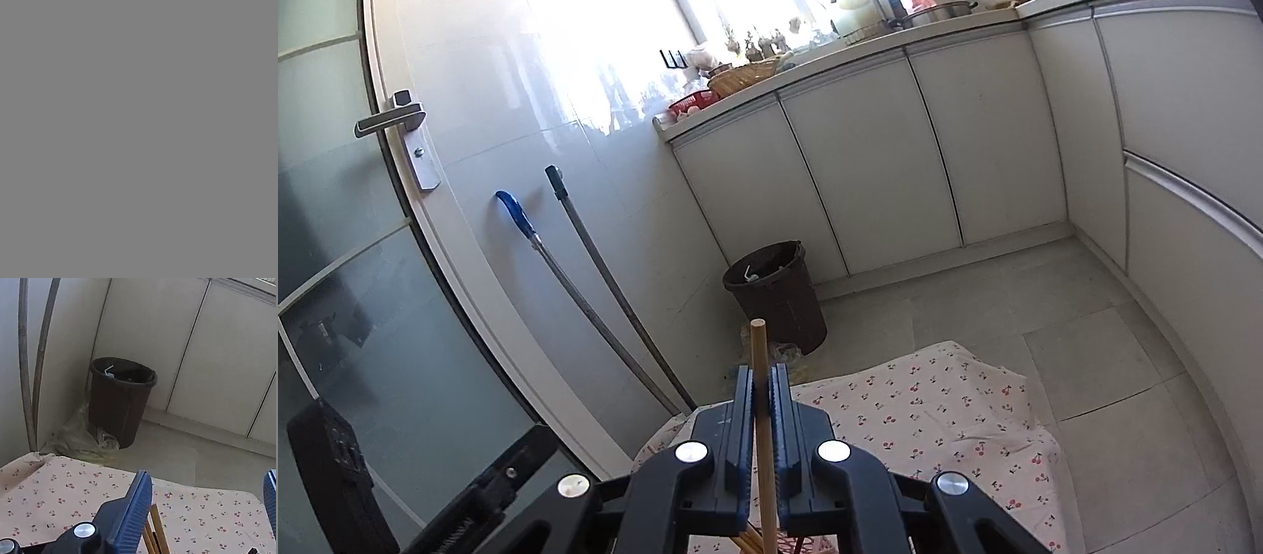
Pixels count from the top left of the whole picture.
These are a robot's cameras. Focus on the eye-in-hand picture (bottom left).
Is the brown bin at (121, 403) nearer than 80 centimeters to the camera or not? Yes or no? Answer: No
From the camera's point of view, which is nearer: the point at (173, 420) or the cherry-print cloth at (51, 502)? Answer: I'd say the cherry-print cloth at (51, 502).
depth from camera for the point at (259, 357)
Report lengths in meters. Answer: I'd estimate 1.073 meters.
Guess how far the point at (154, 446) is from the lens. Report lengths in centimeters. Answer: It's 119.6 centimeters away.
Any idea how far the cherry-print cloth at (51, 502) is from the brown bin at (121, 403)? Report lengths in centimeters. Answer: Roughly 56.4 centimeters.
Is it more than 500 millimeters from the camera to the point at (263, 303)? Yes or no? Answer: Yes
